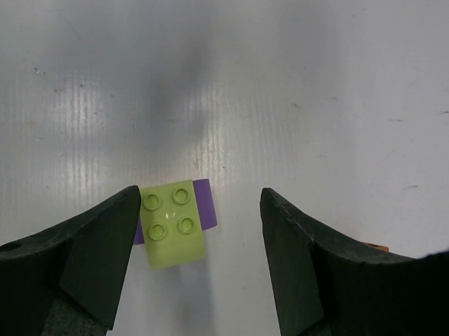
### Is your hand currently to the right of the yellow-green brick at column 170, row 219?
yes

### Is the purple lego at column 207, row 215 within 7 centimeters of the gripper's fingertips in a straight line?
yes

